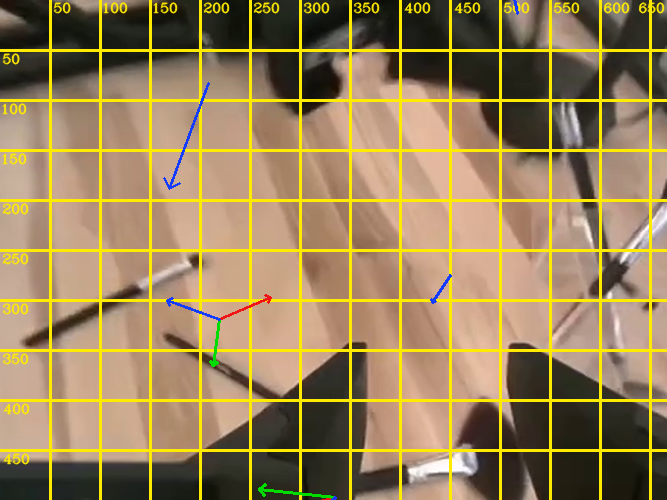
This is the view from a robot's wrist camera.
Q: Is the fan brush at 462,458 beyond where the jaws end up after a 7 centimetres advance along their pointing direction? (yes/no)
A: yes
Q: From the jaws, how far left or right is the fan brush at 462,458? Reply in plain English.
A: Just about 3.5 centimetres right.
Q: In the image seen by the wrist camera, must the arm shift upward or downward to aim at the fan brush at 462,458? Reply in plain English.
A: The gripper should go down.
